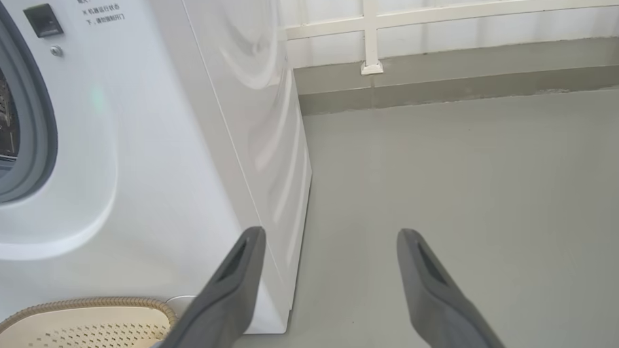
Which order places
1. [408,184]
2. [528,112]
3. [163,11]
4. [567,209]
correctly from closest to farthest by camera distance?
[163,11], [567,209], [408,184], [528,112]

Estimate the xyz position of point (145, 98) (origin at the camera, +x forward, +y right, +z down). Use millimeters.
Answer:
(258, -125, -58)

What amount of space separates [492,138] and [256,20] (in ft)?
1.994

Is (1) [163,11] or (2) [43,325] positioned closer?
(1) [163,11]

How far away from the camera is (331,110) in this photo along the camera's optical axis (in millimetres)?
993

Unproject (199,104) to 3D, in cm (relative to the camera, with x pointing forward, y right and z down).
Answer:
(27.5, -8.9, -5.6)

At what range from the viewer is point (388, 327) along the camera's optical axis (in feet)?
1.475

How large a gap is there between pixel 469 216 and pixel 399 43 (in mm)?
683

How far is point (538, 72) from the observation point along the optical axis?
865 mm

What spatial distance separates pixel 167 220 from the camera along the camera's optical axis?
0.337 metres

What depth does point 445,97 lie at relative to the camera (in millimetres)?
932

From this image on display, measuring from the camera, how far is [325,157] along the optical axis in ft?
2.702

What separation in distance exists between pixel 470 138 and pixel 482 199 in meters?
0.227

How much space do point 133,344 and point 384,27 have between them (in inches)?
37.18

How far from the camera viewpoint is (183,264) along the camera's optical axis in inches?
14.88

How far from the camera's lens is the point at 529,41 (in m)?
1.025

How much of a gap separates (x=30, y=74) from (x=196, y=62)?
0.451ft

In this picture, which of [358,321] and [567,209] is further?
[567,209]

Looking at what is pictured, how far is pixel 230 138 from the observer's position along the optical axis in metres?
0.328

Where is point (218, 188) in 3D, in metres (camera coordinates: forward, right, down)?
(0.306, -0.082, 0.013)

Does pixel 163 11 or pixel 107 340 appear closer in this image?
pixel 163 11

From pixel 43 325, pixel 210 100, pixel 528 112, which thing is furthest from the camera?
pixel 528 112

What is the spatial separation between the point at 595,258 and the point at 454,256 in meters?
0.201
